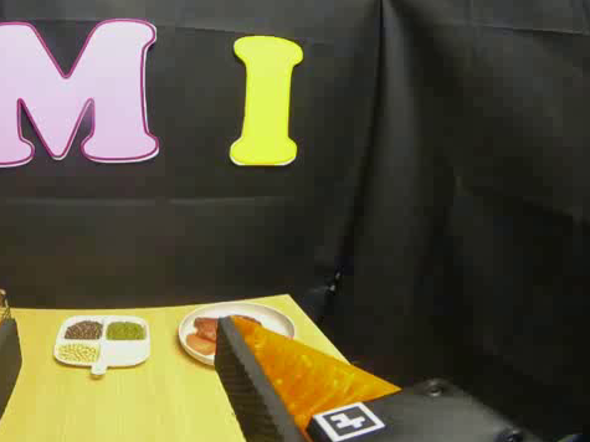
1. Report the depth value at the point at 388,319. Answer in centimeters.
about 105.1 centimeters
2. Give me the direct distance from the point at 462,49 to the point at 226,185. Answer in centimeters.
about 68.3 centimeters
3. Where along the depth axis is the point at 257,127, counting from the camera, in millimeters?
about 841 millimeters
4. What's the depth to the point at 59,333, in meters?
about 0.598 meters
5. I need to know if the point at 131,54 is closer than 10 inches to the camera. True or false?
false
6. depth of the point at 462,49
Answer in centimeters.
about 85.3 centimeters
